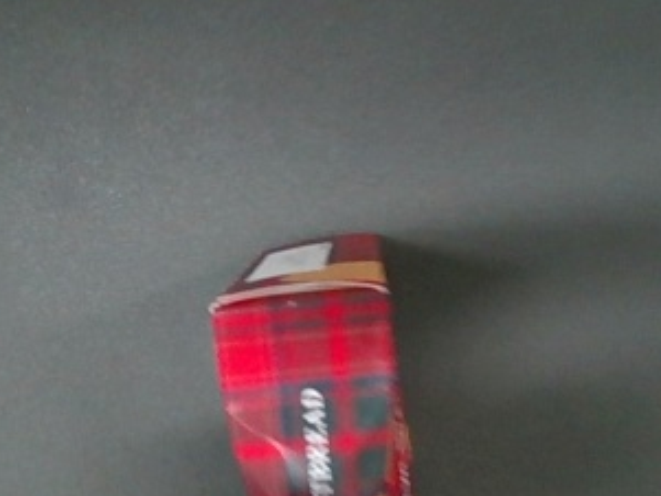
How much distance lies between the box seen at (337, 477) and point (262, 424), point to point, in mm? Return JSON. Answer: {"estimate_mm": 21}
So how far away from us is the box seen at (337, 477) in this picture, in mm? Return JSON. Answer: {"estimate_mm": 198}
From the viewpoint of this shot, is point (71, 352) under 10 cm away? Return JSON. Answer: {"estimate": false}
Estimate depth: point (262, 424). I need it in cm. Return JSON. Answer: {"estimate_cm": 19.7}
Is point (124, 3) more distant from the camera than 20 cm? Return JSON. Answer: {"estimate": true}
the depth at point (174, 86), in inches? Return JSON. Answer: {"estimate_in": 11.5}
